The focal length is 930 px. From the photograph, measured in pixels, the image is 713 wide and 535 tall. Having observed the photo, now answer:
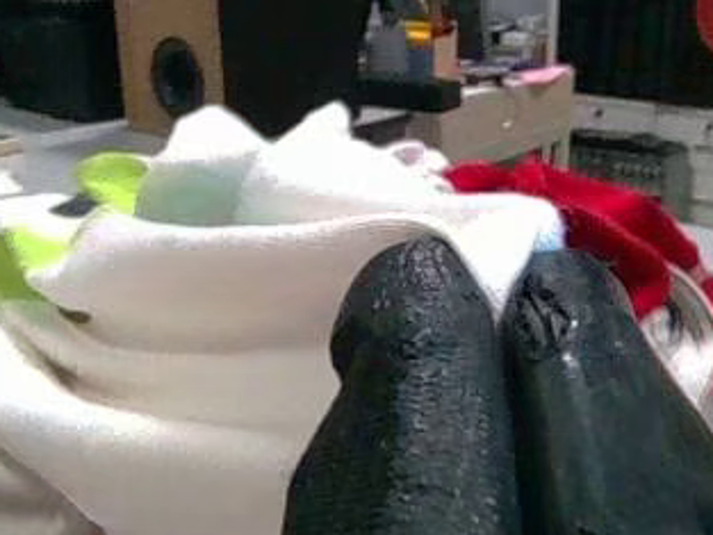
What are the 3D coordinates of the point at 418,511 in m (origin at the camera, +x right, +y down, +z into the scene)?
(0.004, 0.015, 0.059)

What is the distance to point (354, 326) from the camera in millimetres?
77

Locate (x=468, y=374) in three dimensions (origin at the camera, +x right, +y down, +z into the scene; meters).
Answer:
(0.008, 0.008, 0.069)

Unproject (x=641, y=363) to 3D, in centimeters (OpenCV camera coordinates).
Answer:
(2.2, 0.8, 7.2)

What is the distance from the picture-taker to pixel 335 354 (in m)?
0.079

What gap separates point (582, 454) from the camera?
6.3 centimetres

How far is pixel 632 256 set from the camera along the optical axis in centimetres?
48.2

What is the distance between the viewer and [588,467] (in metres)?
0.062

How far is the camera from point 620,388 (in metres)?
0.068

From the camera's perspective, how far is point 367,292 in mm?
81

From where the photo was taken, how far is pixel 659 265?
1.588 feet

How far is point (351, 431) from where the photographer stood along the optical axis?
6.6 centimetres
